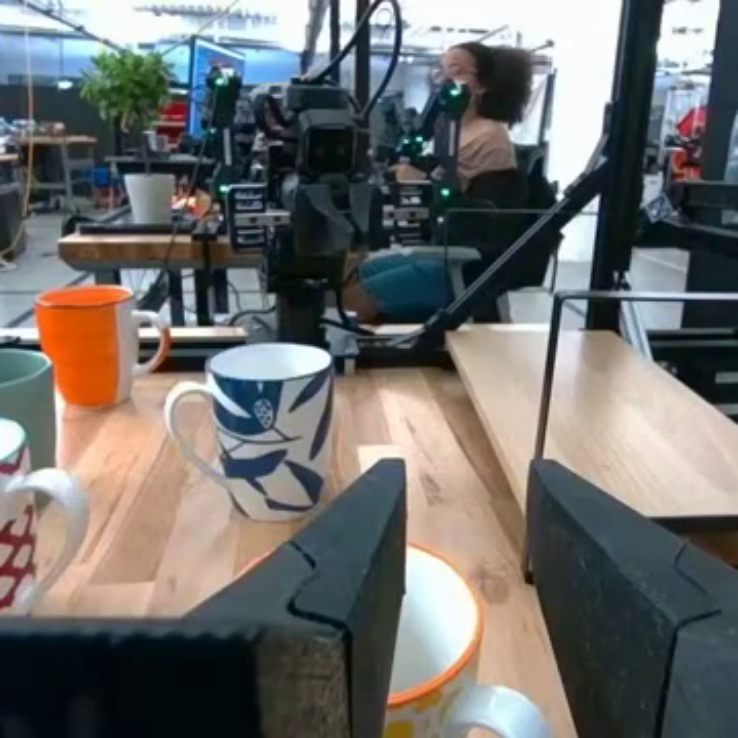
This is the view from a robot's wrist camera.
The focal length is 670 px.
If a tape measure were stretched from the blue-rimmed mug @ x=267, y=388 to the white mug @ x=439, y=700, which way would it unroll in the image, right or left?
right

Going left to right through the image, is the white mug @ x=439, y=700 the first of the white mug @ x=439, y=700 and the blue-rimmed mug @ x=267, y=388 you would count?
no

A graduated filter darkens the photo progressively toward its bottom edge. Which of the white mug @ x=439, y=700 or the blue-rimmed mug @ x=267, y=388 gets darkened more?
the white mug

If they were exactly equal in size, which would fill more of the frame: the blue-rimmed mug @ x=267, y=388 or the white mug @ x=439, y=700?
the white mug

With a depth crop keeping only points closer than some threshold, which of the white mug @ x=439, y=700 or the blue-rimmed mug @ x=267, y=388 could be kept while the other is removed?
the white mug

